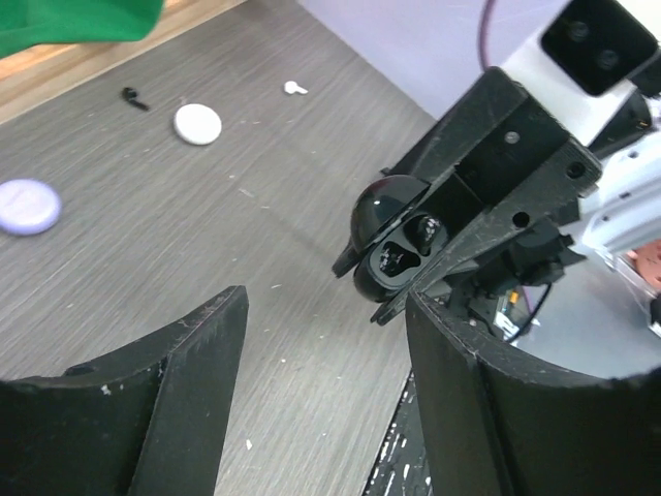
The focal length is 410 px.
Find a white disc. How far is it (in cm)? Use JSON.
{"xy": [197, 122], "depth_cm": 44.9}
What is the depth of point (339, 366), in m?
0.412
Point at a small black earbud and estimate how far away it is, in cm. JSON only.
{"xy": [134, 99], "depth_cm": 43.8}
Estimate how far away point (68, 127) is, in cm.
39.3
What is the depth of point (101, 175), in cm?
38.8
